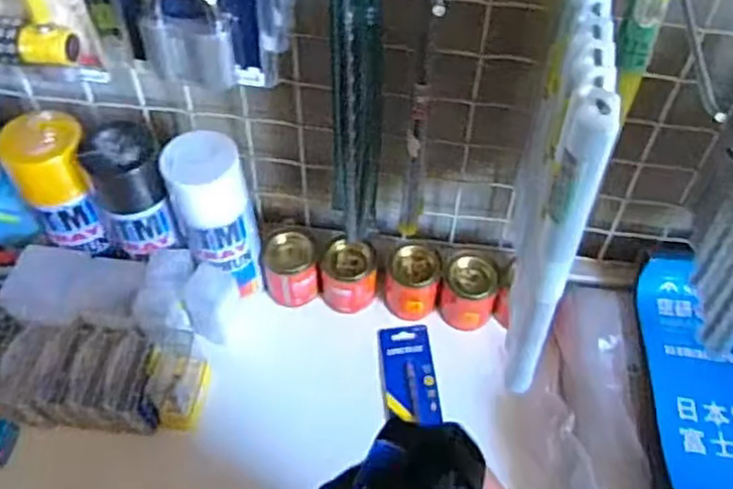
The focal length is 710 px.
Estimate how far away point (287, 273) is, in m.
0.69
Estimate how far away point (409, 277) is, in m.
0.69
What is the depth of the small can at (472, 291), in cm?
70.1
